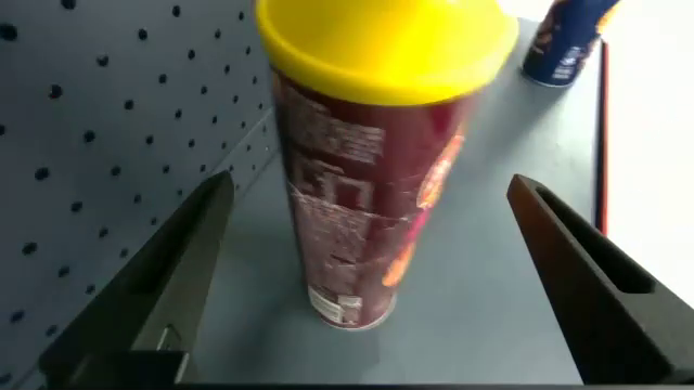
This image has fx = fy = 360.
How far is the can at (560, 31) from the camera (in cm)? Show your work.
Actual size ≈ 5.8 cm
Opposite edges: (543, 21), (591, 49)
Size in pixels = √((591 − 543)² + (49 − 21)²) = 56 px
Distance = focal length × actual size / size in pixels = 360 × 5.8 / 56 = 37.3 cm
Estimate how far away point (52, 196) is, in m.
0.164
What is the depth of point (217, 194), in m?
0.110
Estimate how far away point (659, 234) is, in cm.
29.6
